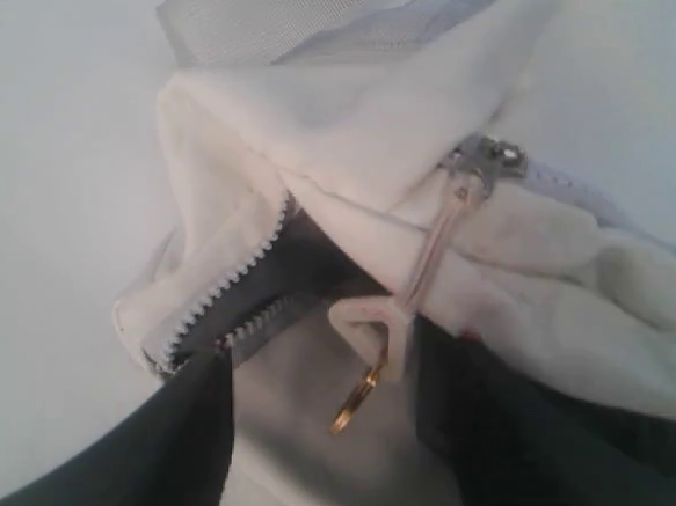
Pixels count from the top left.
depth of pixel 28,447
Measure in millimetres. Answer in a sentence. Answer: Pixel 28,447 lies at roughly 167 mm from the camera.
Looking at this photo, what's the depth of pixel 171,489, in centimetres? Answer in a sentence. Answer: Pixel 171,489 is at a depth of 7.8 cm.
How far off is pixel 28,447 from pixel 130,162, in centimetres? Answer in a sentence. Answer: Pixel 130,162 and pixel 28,447 are 11.8 cm apart.
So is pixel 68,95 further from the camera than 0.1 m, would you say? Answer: yes
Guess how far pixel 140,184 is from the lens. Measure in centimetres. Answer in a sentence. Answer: Along the camera's viewing axis, pixel 140,184 is 23.3 cm out.
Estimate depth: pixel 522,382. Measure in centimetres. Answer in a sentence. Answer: The distance from the camera to pixel 522,382 is 9.9 cm.
